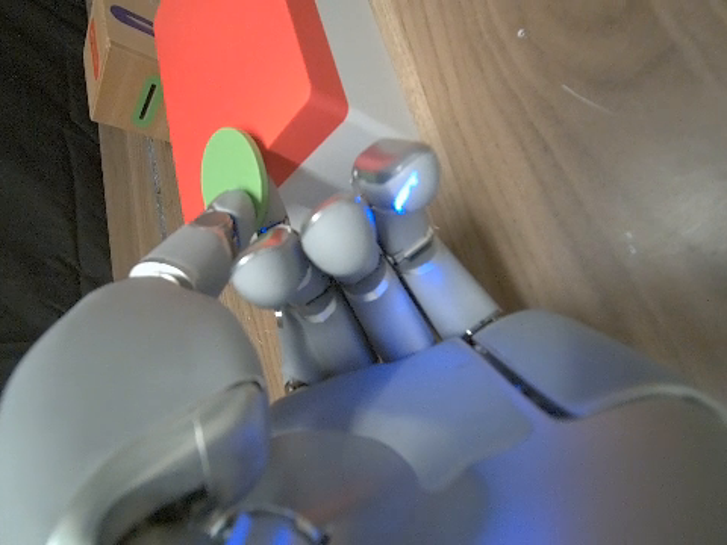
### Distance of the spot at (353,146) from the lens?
About 15.2 cm from the camera.

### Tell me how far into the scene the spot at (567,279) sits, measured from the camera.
About 14.5 cm.

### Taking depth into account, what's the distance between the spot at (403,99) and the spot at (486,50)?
About 4.1 cm.

